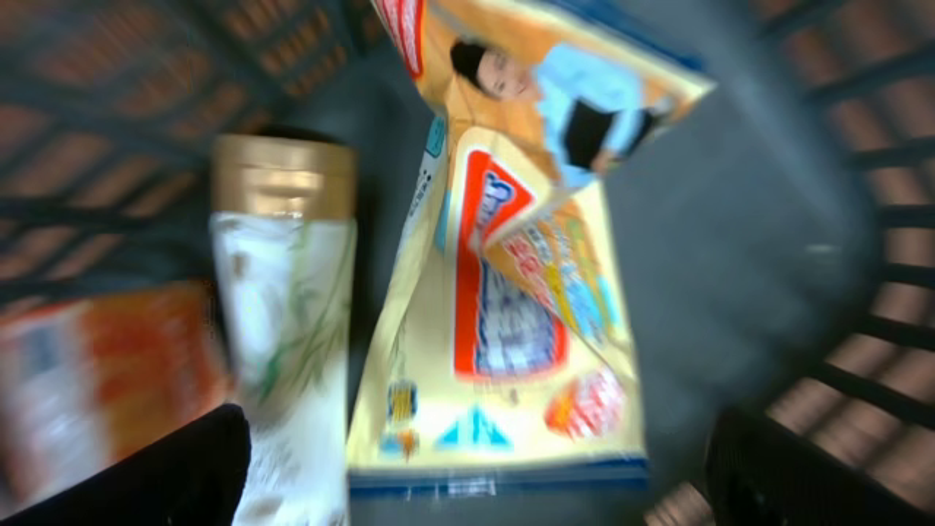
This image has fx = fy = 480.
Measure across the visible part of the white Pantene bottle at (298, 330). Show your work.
True size: about 4.3 cm
Endpoints: (227, 330), (346, 330)
Size in pixels = 346 - 227 = 119 px
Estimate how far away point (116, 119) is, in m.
0.127
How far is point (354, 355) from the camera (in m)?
0.207
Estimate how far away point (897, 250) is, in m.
0.210
